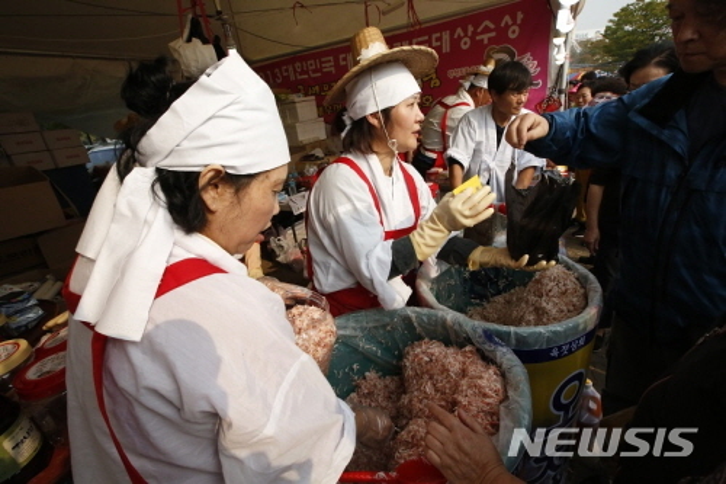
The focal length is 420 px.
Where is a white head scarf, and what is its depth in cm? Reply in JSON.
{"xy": [144, 220], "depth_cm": 65.7}
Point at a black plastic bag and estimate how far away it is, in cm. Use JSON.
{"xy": [539, 215], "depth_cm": 116.8}
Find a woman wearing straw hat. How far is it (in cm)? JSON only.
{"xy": [386, 191], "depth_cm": 134.5}
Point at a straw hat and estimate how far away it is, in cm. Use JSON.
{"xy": [382, 54], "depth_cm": 129.0}
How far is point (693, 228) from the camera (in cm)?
101.9
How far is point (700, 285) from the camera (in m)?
1.045
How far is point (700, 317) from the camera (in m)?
1.071
